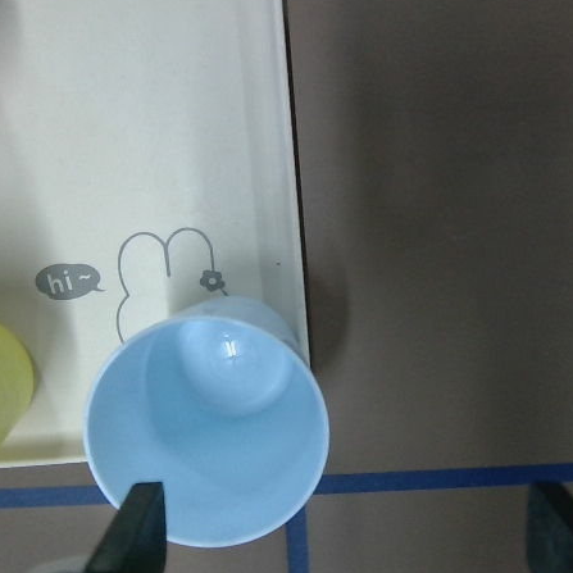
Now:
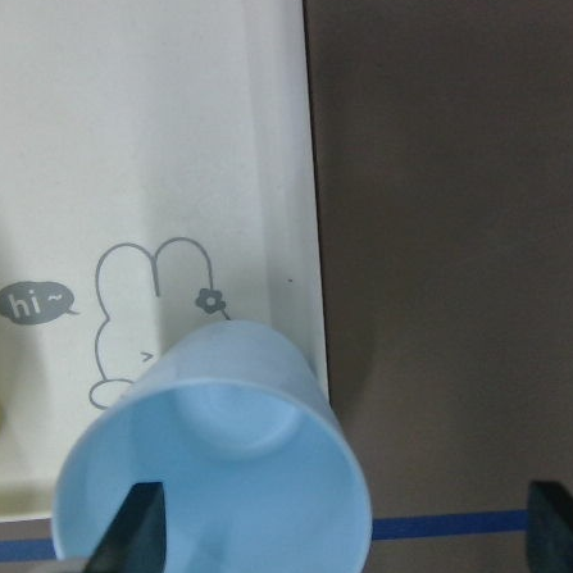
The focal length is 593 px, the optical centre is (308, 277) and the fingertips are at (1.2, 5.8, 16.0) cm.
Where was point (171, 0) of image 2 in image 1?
[181, 36]
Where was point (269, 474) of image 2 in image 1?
[259, 424]
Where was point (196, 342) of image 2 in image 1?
[198, 309]
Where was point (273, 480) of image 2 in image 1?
[262, 428]
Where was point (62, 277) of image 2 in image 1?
[91, 260]
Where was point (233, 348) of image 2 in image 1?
[229, 318]
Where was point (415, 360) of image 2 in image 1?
[384, 332]
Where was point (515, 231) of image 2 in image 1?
[467, 223]
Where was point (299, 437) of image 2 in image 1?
[284, 395]
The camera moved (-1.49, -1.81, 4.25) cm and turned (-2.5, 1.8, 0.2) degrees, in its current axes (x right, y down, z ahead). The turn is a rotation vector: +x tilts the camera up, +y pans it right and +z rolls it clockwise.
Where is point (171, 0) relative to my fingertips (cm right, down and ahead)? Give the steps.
In image 1: (181, 36)
Lens distortion: small
With the camera's turn undone = (181, 36) rotated by (2.5, -1.8, -0.2) degrees = (158, 4)
Disparity in x = 158 - 171 = -13 px
Pixels from centre = 158 - 308 = -150 px
Depth = (focal length × move right - pixels from centre × move ahead) / disparity = (593 × (-1.49) - (-150) × 4.25) / (-13) = (-883.57 - (-637.5)) / (-13) = -246.07 / (-13) = 18.9 cm
Right of the camera = (x - centre x) × depth / focal length = (171 - 308) × 18.9 / 593 = -4.4 cm
Down from the camera = (y - centre y) × depth / focal length = (0 - 277) × 18.9 / 593 = -8.8 cm
Offset = (right, down, depth) - fingertips = (-4.4, -8.8, 18.9) - (1.2, 5.8, 16.0) = (-5.6, -14.6, 2.9) cm
Between the fingers? no
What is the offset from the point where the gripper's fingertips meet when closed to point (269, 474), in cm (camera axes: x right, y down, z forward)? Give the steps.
In image 1: (259, 424)
Lens distortion: small
With the camera's turn undone = (259, 424) rotated by (2.5, -1.8, -0.2) degrees = (241, 397)
Disparity in y = 397 - 474 = -77 px
Pixels from centre = 397 - 277 = 120 px
Depth = (focal length × move down - pixels from centre × move ahead) / disparity = (593 × (-1.81) - 120 × 4.25) / (-77) = (-1073.33 - 510) / (-77) = -1583.33 / (-77) = 20.6 cm
Right of the camera = (x - centre x) × depth / focal length = (269 - 308) × 20.6 / 593 = -1.4 cm
Down from the camera = (y - centre y) × depth / focal length = (474 - 277) × 20.6 / 593 = 6.8 cm
Offset = (right, down, depth) - fingertips = (-1.4, 6.8, 20.6) - (1.2, 5.8, 16.0) = (-2.6, 1.0, 4.6) cm
Between the fingers? no
